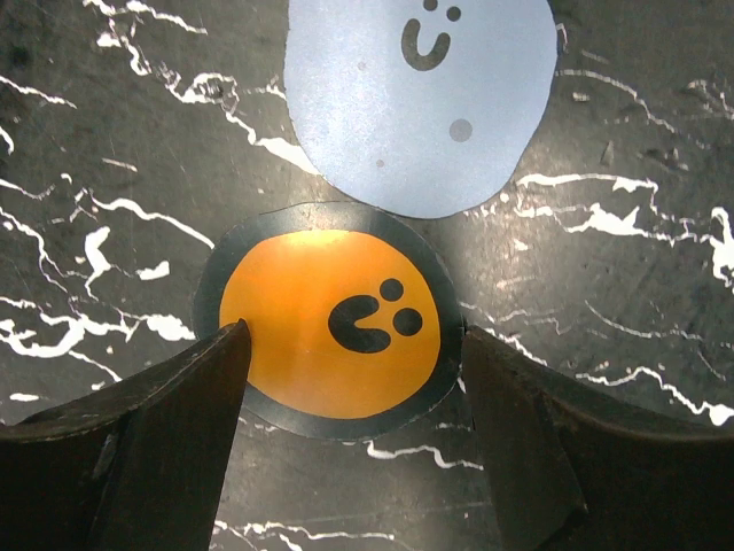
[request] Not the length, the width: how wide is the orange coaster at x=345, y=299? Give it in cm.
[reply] About 7.1 centimeters.
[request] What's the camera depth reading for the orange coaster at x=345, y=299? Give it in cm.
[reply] About 14.9 centimeters.
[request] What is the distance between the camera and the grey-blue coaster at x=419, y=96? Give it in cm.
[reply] About 13.9 centimeters.
